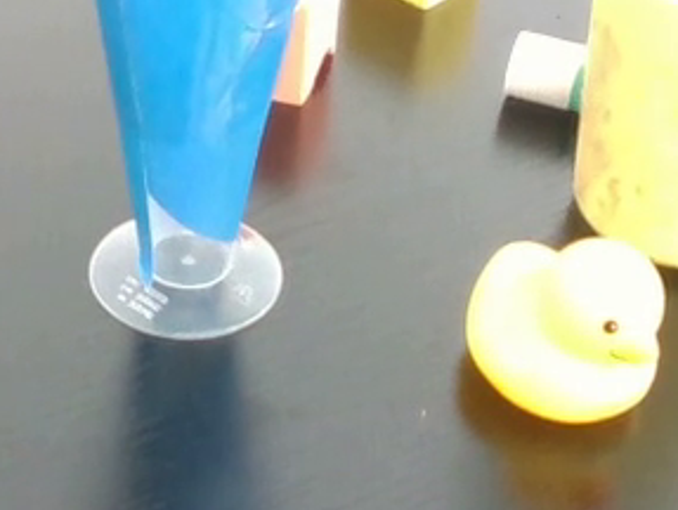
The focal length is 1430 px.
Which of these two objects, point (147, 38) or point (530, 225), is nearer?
point (147, 38)

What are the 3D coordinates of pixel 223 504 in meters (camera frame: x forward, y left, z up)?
(0.334, 0.027, -0.059)

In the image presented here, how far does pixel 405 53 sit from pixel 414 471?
0.687 ft

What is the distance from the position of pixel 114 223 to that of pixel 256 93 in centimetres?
9.0

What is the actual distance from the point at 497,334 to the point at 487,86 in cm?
15.8

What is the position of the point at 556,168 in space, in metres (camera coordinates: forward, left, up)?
(0.465, -0.070, 0.028)

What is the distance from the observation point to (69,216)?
0.419m

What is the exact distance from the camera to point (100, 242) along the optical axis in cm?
40.9

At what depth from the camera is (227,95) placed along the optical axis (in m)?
0.341

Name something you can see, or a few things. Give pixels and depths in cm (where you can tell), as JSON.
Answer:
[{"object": "duck", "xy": [568, 329], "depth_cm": 35.4}, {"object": "glass", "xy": [194, 43]}]

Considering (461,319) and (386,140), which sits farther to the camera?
(386,140)

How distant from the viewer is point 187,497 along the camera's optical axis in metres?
0.335

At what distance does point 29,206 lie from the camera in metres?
0.421

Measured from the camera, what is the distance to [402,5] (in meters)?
0.545

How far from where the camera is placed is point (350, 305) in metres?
0.399

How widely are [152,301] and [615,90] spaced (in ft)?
0.459

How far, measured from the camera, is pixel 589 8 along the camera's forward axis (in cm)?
55.7

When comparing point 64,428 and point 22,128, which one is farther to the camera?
point 22,128
